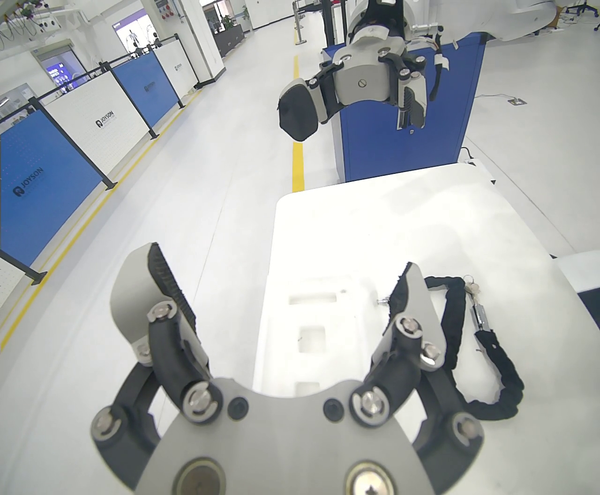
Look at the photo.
(1) Judging from the image, how far is the key at (469, 288) from the point at (513, 274)?
Solution: Roughly 9.7 centimeters in a straight line.
(2) Compute the depth of the key at (469, 288) in camera coordinates.
Solution: Its depth is about 41.3 centimeters.
(3) What distance is the point at (152, 74) from the camera at?
Solution: Maybe 378.5 centimeters.
